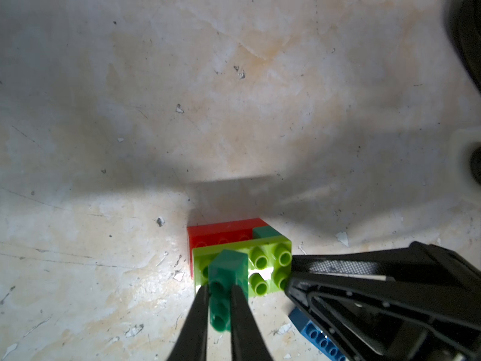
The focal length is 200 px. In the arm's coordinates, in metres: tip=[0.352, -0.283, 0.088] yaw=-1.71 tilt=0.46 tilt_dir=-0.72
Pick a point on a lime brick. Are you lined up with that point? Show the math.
Lime brick: pixel (268, 262)
Spot straight below the gripper: (212, 269)
Gap right in the picture ≈ 0.034 m
Gap up in the picture ≈ 0.001 m
Picture right, in the arm's axes = (cos(yaw), sin(yaw)) = (cos(-1.71), sin(-1.71)) = (-0.139, -0.990)
Picture up, in the arm's axes = (-sin(yaw), cos(yaw)) = (0.990, -0.139)
Move = gap right · picture right + gap up · picture up = 0.034 · (-0.139, -0.990) + 0.001 · (0.990, -0.139) = (-0.004, -0.034) m
New position = tip + move = (0.352, -0.283) + (-0.004, -0.034) = (0.348, -0.317) m
Length of the move = √((-0.004)² + (-0.034)²) = 0.034 m
Lined up (within 0.02 m)? 0.034 ≥ 0.02, so no
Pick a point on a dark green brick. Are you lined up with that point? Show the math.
Dark green brick: pixel (228, 265)
Spot straight below the gripper: (212, 269)
Gap right in the picture ≈ 0.002 m
Gap up in the picture ≈ 0.013 m
Picture right, in the arm's axes = (cos(yaw), sin(yaw)) = (cos(-1.71), sin(-1.71)) = (-0.139, -0.990)
Picture up, in the arm's axes = (-sin(yaw), cos(yaw)) = (0.990, -0.139)
Move = gap right · picture right + gap up · picture up = 0.002 · (-0.139, -0.990) + 0.013 · (0.990, -0.139) = (0.013, -0.004) m
New position = tip + move = (0.352, -0.283) + (0.013, -0.004) = (0.365, -0.287) m
Length of the move = √(0.013² + (-0.004)²) = 0.014 m
Lined up (within 0.02 m)? 0.014 < 0.02, so yes
